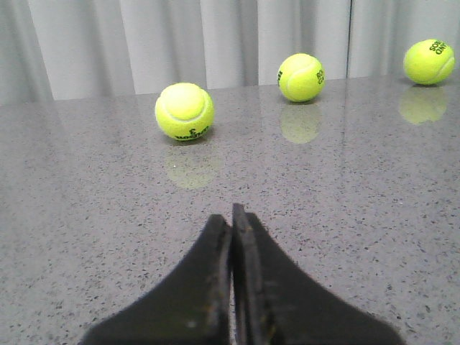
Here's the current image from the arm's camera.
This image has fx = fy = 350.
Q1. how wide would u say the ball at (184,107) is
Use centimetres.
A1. roughly 6.6 cm

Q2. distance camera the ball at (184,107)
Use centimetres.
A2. roughly 38.7 cm

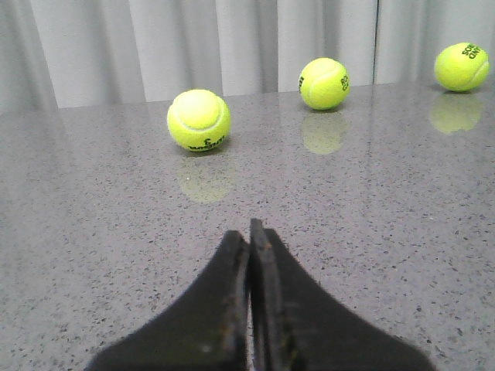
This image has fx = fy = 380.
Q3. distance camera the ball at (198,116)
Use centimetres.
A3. roughly 38.8 cm

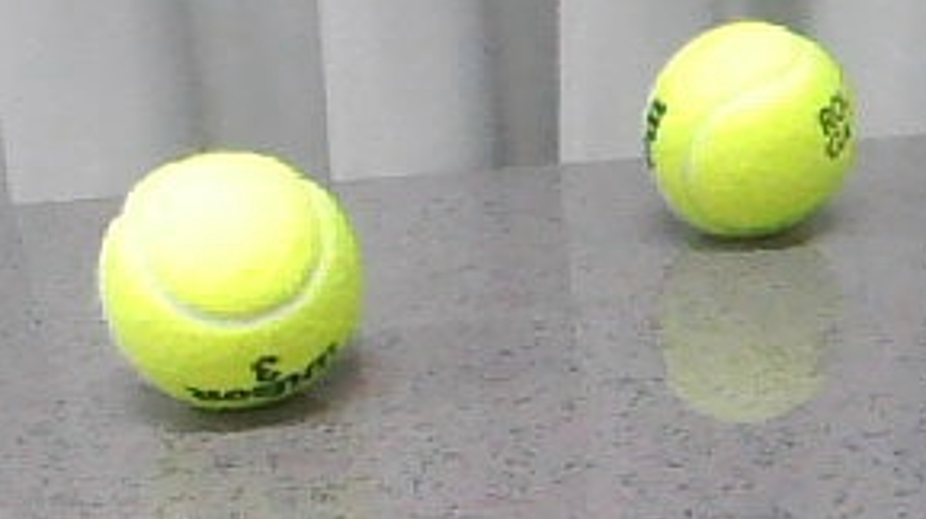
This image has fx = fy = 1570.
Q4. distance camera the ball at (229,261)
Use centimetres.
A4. roughly 38.8 cm

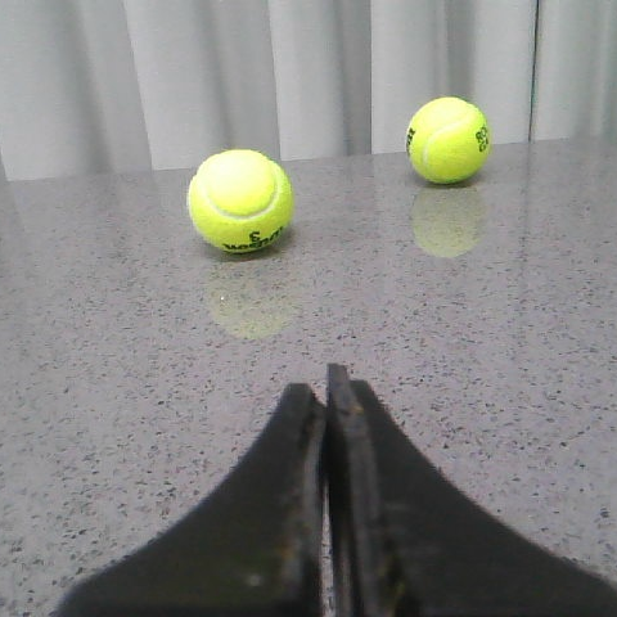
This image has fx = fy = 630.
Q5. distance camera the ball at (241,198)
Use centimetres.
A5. roughly 38.8 cm

